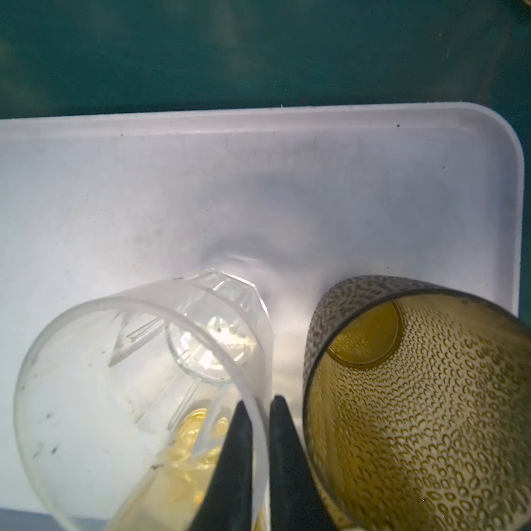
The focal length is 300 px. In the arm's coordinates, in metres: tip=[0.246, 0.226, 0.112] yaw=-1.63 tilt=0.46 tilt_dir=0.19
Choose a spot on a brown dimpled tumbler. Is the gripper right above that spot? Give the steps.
Brown dimpled tumbler: at (400, 345)
Spot straight below the gripper: (252, 422)
Error right in the picture ≈ 0.077 m
Error up in the picture ≈ -0.002 m
Picture right, in the arm's axes = (cos(yaw), sin(yaw)) = (cos(-1.63), sin(-1.63)) = (-0.059, -0.998)
Picture up, in the arm's axes = (-sin(yaw), cos(yaw)) = (0.998, -0.059)
Move = error right · picture right + error up · picture up = 0.077 · (-0.059, -0.998) + (-0.002) · (0.998, -0.059) = (-0.007, -0.077) m
Target = tip + move = (0.246, 0.226) + (-0.007, -0.077) = (0.239, 0.149) m
Length of the move = √((-0.007)² + (-0.077)²) = 0.077 m
Lined up (within 0.02 m)? 0.077 ≥ 0.02, so no
